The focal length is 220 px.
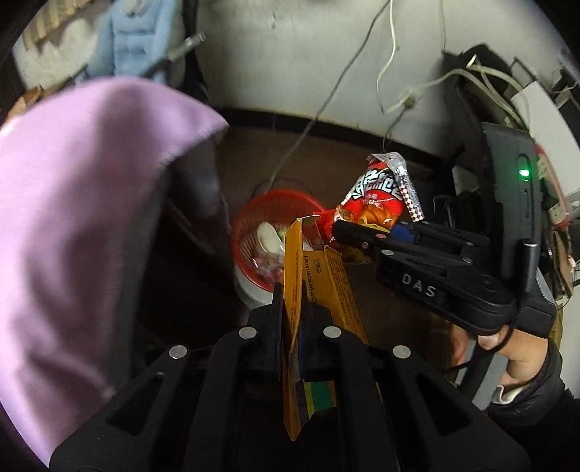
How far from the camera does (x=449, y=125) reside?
0.797 meters

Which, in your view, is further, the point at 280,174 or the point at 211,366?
the point at 280,174

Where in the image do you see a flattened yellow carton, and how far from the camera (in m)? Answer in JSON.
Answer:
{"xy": [315, 287], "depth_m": 0.126}

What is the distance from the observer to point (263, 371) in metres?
0.065

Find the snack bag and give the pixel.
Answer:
(381,200)

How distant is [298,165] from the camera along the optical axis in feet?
3.290

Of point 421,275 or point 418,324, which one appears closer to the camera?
point 421,275

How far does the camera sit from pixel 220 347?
6.9 centimetres

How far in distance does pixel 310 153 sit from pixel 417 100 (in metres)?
0.582

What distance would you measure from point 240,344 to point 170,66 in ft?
1.934

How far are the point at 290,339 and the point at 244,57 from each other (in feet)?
3.120

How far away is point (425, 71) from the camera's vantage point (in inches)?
23.04

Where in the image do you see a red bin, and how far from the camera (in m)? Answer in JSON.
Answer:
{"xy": [250, 232], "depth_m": 0.493}

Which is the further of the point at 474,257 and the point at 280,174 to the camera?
the point at 280,174

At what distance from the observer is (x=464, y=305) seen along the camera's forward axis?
72mm

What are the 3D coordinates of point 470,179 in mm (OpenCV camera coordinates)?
(883, -263, 808)

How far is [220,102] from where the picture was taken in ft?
2.956

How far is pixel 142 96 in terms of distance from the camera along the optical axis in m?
0.103

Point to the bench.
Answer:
[73,218]

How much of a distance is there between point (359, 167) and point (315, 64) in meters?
0.546

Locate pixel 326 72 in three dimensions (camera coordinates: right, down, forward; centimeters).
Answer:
(14.1, -63.5, 71.1)
